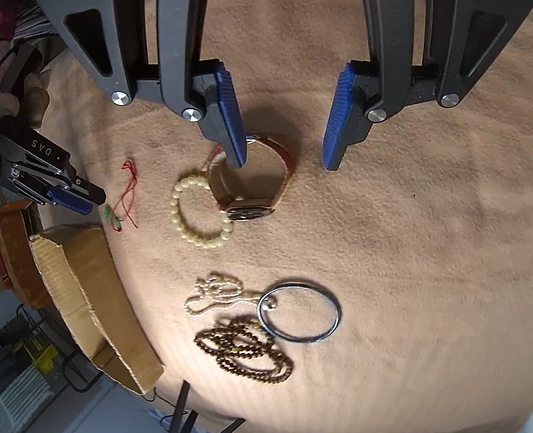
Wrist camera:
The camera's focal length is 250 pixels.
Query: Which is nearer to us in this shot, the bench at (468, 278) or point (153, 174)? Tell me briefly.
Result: Going with the bench at (468, 278).
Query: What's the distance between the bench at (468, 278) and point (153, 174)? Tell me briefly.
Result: Around 10.8 in, point to point.
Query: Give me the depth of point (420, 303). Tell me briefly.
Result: That's 6.3 in.
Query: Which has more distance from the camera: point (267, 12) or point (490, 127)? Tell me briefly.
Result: Point (267, 12) is the more distant one.
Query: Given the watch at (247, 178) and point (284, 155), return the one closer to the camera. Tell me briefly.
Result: Going with point (284, 155).
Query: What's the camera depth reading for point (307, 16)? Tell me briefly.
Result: 4.9 in, roughly.
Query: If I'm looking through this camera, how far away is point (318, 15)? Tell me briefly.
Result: It's 4.8 in away.
